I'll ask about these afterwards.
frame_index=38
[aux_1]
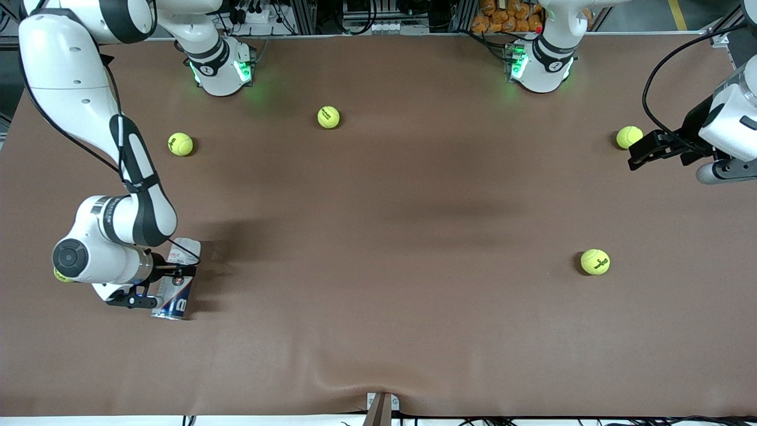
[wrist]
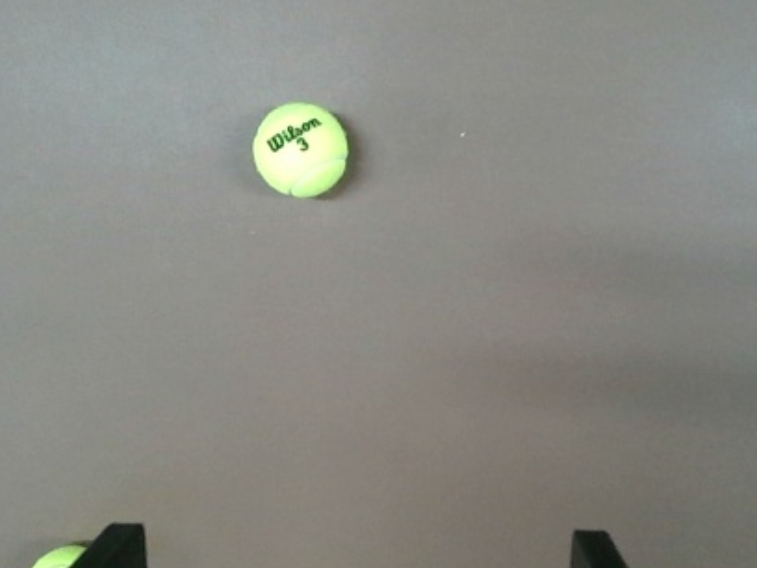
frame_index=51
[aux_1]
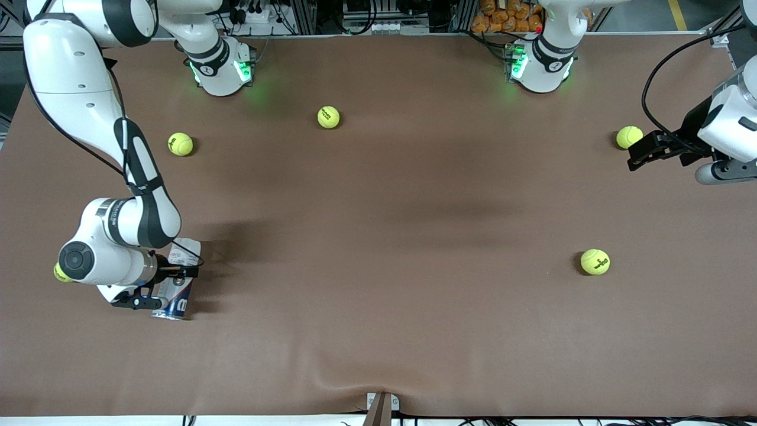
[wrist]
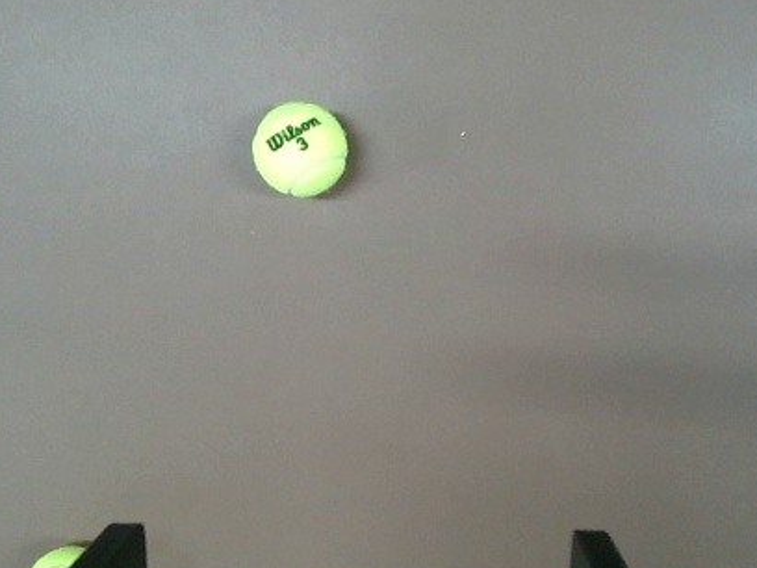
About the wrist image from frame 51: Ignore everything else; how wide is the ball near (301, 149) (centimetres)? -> 7.1cm
